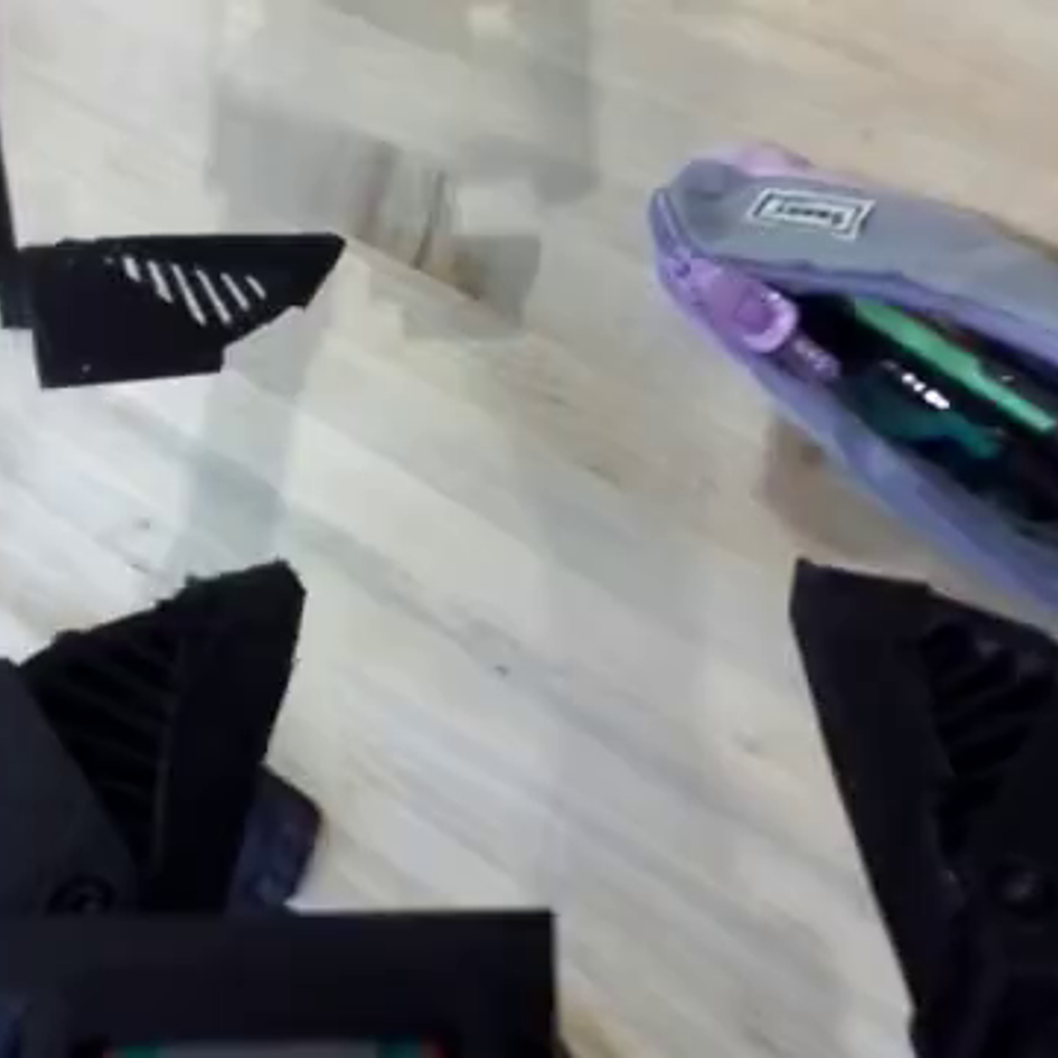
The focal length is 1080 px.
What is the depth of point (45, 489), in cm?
63.4
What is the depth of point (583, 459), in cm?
47.7
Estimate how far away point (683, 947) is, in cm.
49.8
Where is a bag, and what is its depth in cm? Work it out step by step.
Location: (968, 371)
Edges: (858, 471), (1044, 244)
Size in the image = √((1044 − 858)² + (471 − 244)²) = 293 px
True size ≈ 9.3 cm
Depth = focal length × true size ÷ size in the image = 1080 × 9.3 ÷ 293 = 34.3 cm
